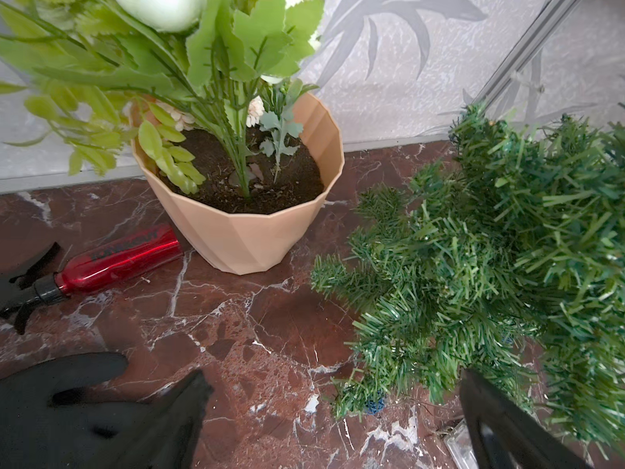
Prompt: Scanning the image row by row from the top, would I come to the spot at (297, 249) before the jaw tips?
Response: Yes

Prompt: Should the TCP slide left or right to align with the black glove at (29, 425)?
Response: Left

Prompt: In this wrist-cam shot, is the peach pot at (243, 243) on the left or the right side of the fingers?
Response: Left

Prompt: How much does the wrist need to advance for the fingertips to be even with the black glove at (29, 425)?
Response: About 7.1 cm

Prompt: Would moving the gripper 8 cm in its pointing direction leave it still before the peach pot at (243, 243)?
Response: Yes

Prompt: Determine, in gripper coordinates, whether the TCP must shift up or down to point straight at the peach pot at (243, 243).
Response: Down

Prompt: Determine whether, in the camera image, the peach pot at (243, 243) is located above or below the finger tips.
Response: Above

